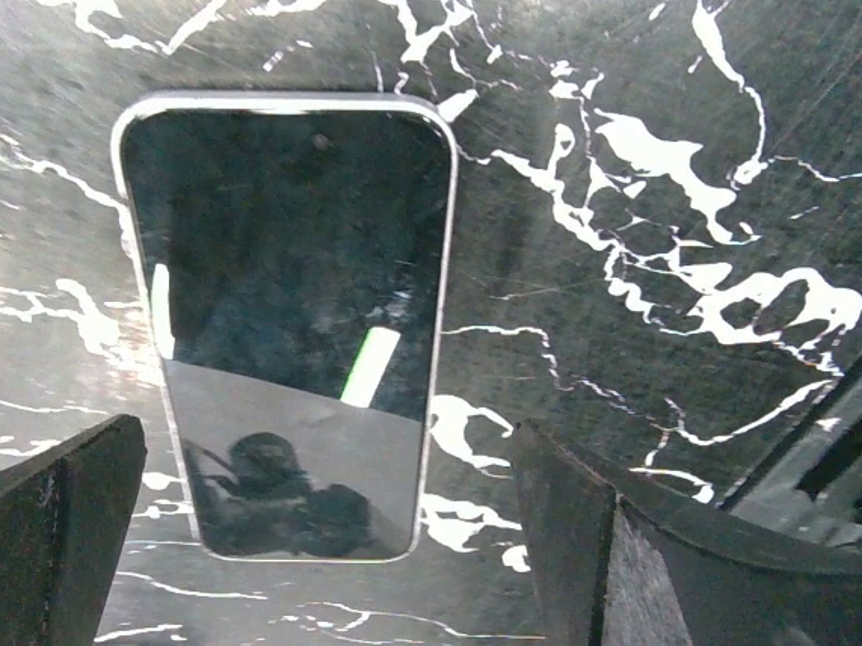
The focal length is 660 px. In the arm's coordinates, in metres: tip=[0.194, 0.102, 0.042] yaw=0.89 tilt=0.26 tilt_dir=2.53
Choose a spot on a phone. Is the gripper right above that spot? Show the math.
Phone: pixel (289, 187)
Where the gripper would land: (329, 360)
Error right in the image ≈ -0.008 m
Error up in the image ≈ 0.049 m
Image right, in the arm's axes = (cos(yaw), sin(yaw)) = (cos(0.89), sin(0.89)) = (0.629, 0.777)
Image up, in the arm's axes = (-sin(yaw), cos(yaw)) = (-0.777, 0.629)
Move = error right · image right + error up · image up = -0.008 · (0.629, 0.777) + 0.049 · (-0.777, 0.629) = (-0.043, 0.025) m
New position = tip + move = (0.194, 0.102) + (-0.043, 0.025) = (0.151, 0.127) m
Length of the move = √((-0.043)² + 0.025²) = 0.050 m
Lined up (within 0.02 m)? 0.050 ≥ 0.02, so no
